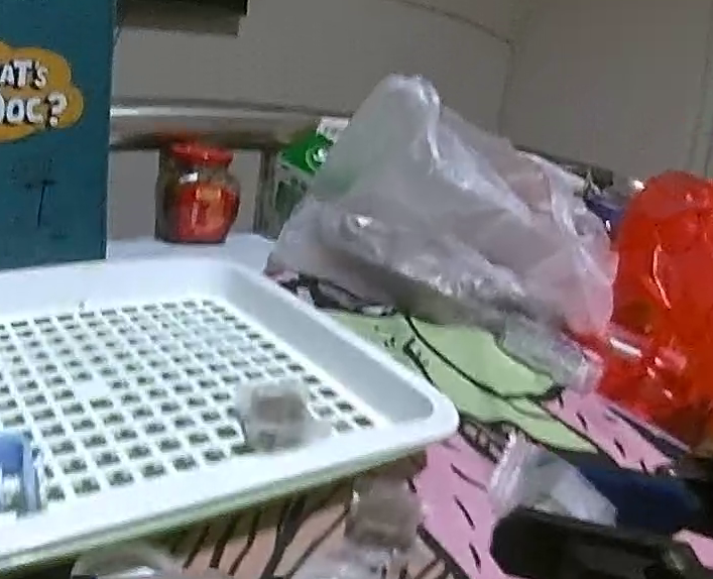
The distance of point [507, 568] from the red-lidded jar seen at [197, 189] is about 53.7cm.
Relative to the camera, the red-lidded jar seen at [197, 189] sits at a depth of 61.5cm.
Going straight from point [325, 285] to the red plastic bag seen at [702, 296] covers 33.6cm.
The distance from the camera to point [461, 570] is 25.7cm.
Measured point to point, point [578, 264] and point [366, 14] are 191.2cm apart.
